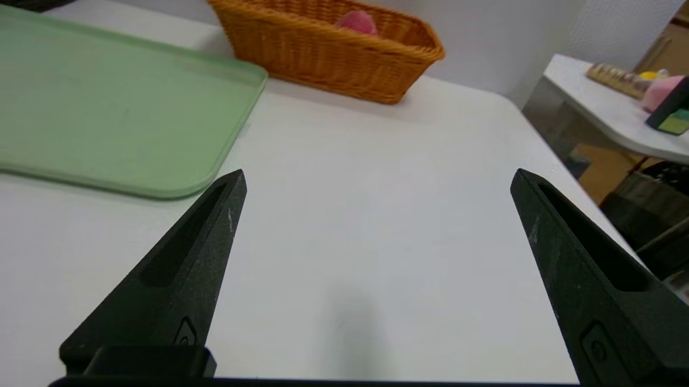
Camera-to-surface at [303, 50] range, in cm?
Approximately 42.2 centimetres.
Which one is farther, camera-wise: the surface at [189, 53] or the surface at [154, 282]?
The surface at [189, 53].
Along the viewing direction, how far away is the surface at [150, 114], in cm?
Approximately 32.8 centimetres.
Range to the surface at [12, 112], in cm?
Approximately 28.6 centimetres.
